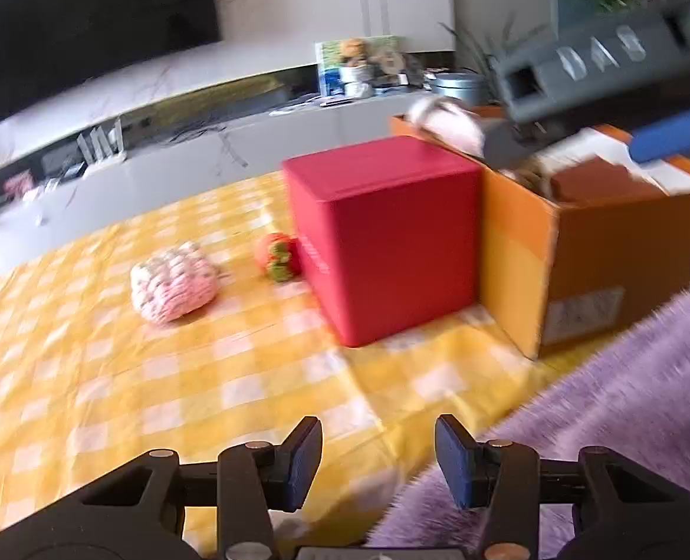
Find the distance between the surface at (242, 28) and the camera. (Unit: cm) 169.5 cm
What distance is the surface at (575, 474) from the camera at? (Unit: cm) 8.0 cm
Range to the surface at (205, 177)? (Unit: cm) 172.2 cm
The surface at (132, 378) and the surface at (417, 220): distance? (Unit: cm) 24.6 cm
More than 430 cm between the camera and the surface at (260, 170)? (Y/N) N
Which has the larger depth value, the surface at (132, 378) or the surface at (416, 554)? the surface at (132, 378)
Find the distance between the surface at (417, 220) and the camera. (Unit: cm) 28.2 cm
